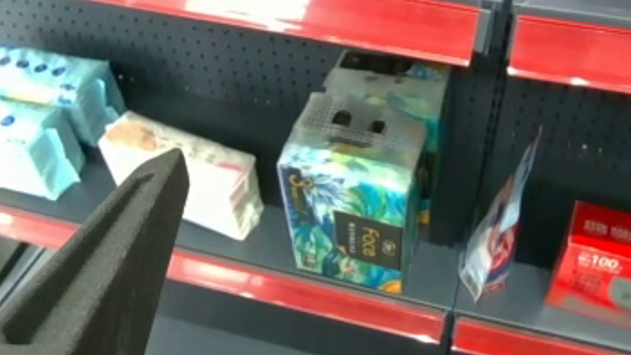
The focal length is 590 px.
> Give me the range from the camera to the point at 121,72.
Around 944 millimetres
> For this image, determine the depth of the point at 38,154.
Around 770 millimetres
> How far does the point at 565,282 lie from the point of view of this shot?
Around 615 millimetres
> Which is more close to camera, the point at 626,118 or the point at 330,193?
The point at 330,193
